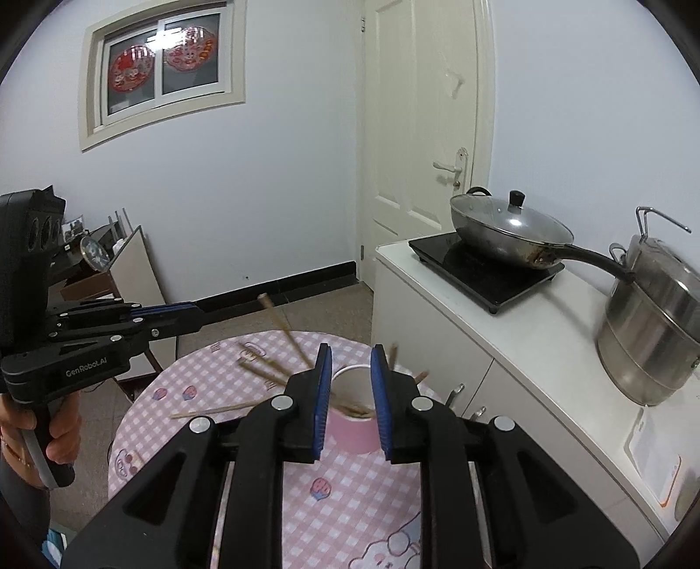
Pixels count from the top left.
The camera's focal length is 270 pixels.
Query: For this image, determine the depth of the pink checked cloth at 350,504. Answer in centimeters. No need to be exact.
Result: 26 cm.
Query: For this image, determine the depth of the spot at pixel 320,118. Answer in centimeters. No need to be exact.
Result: 138 cm.
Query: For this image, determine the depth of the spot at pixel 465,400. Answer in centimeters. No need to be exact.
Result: 48 cm.
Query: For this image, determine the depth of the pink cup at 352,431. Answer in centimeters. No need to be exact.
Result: 28 cm.
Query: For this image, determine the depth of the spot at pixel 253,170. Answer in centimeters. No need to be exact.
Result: 139 cm.
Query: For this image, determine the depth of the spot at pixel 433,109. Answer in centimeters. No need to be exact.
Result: 92 cm.
